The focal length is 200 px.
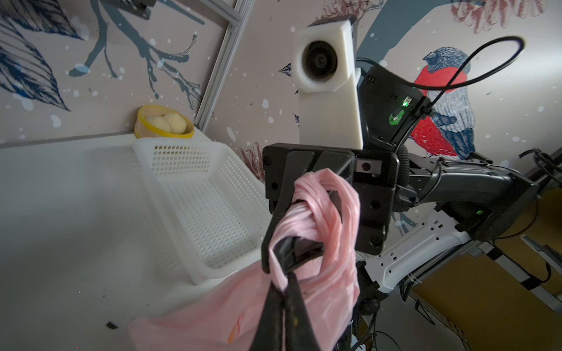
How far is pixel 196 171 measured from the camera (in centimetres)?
58.9

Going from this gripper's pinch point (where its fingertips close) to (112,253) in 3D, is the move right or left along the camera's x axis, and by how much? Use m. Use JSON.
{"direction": "left", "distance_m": 0.294}

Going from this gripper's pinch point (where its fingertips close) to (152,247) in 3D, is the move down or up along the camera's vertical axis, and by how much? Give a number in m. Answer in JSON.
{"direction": "down", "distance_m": 0.090}

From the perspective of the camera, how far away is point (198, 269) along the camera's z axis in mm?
308

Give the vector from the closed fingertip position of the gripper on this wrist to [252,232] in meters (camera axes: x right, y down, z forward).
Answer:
(-0.074, 0.107, 0.446)

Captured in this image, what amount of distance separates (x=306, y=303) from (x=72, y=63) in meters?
0.663

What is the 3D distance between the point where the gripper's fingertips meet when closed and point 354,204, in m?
0.051

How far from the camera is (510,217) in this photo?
1.062 ft

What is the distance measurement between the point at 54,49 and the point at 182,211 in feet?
1.337

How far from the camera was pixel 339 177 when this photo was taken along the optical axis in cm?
10.3

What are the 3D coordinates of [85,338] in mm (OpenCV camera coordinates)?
(-258, 208, 262)

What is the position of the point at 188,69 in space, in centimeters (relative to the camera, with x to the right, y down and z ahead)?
(-33.3, -34.8, 71.9)

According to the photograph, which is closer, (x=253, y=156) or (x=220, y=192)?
(x=220, y=192)

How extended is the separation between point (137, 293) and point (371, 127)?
418mm

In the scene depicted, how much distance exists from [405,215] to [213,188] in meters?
0.662

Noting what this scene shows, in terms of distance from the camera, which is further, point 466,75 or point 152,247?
point 466,75

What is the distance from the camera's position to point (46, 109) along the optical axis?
1.461 ft

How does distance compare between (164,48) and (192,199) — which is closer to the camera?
(192,199)

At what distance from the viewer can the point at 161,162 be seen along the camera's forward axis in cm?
49.8

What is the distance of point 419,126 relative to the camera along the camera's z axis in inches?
24.33

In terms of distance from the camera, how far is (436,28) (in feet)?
1.789

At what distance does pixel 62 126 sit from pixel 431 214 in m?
0.865

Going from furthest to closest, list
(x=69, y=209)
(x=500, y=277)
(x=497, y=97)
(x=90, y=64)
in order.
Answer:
(x=500, y=277) → (x=497, y=97) → (x=90, y=64) → (x=69, y=209)

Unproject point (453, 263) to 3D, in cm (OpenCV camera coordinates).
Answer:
(61.1, 30.1, 69.2)

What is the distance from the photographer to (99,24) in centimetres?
44.8

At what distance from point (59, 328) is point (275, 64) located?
0.775 metres

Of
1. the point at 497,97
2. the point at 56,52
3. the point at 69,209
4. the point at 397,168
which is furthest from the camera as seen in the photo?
the point at 497,97
